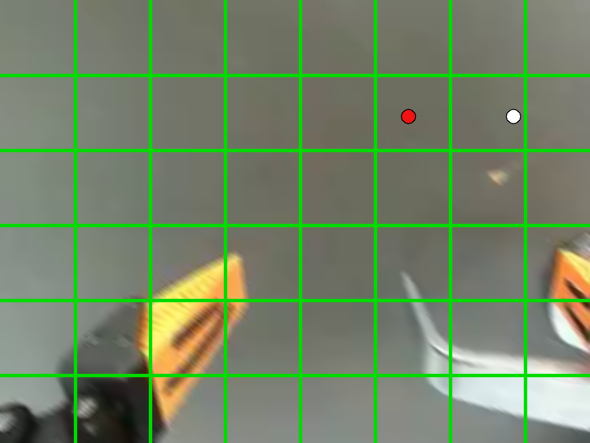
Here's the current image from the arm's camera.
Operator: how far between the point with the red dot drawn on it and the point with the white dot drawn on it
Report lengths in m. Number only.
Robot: 0.048
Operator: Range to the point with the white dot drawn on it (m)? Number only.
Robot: 0.159
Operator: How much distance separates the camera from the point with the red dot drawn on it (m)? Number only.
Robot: 0.176
